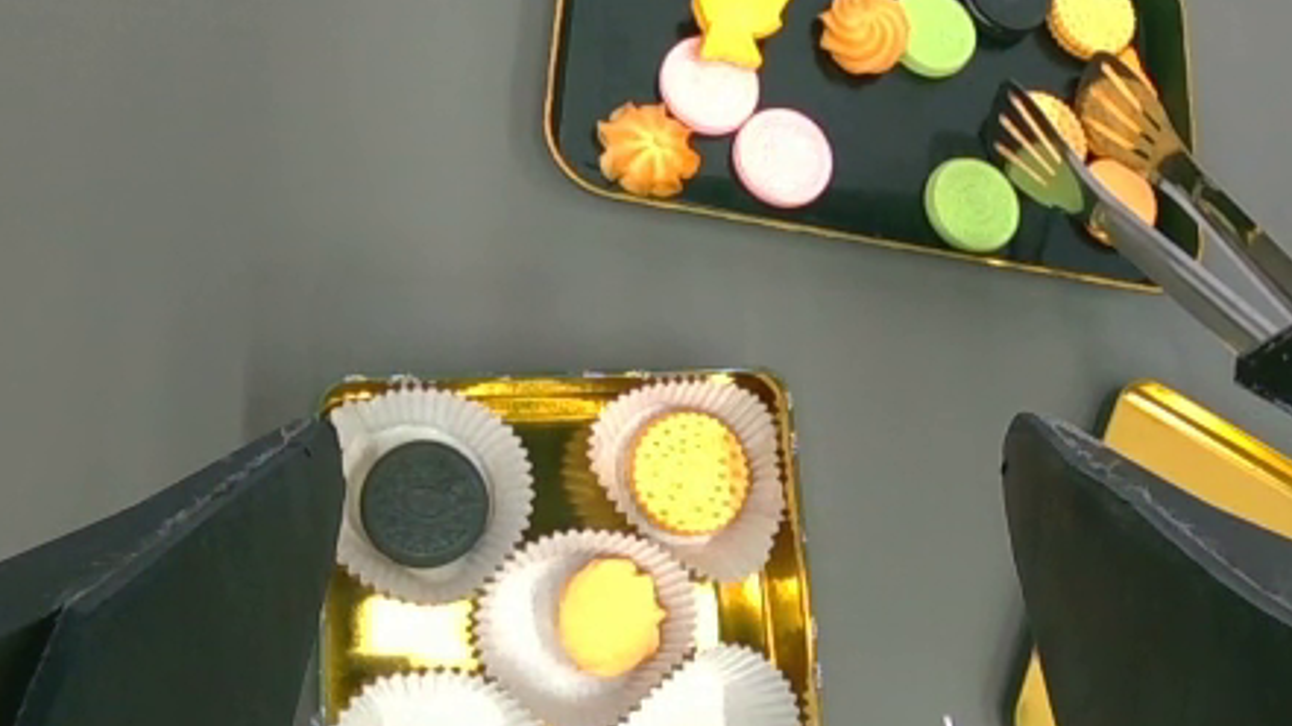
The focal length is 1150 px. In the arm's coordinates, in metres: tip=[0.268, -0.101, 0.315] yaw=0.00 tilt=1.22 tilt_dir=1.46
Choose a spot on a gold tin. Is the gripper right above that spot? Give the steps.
Gold tin: pixel (376, 633)
Where the gripper would land: (446, 596)
Error right in the picture ≈ -0.022 m
Error up in the picture ≈ -0.013 m
Picture right, in the arm's axes = (cos(yaw), sin(yaw)) = (cos(0.00), sin(0.00)) = (1.000, 0.000)
Picture up, in the arm's axes = (-sin(yaw), cos(yaw)) = (0.000, 1.000)
Move = error right · picture right + error up · picture up = -0.022 · (1.000, 0.000) + (-0.013) · (0.000, 1.000) = (-0.022, -0.013) m
New position = tip + move = (0.268, -0.101) + (-0.022, -0.013) = (0.246, -0.114) m
Distance to move = √((-0.022)² + (-0.013)²) = 0.026 m
Lined up (within 0.02 m)? 0.026 ≥ 0.02, so no
